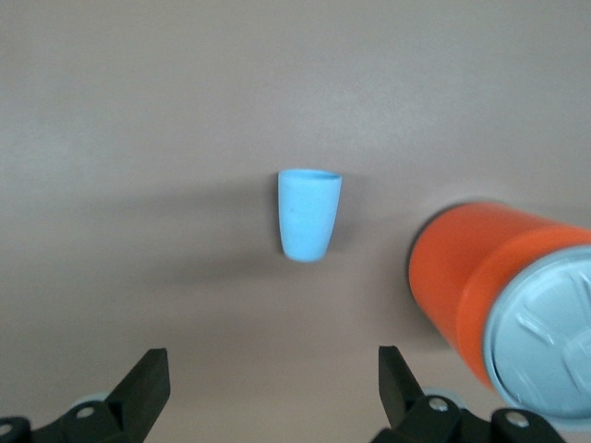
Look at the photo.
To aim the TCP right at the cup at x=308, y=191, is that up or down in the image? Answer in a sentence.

To aim directly at the cup at x=308, y=191, the end effector must shift, in its own camera frame, up.

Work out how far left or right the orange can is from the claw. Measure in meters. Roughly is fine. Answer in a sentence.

The lateral offset of the orange can from the gripper fingertips is 0.18 meters to the right.

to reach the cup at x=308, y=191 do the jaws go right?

yes

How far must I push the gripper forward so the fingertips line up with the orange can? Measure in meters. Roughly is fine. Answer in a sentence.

The forward offset of the orange can from the gripper's fingertips along the approach axis is 0.14 meters.

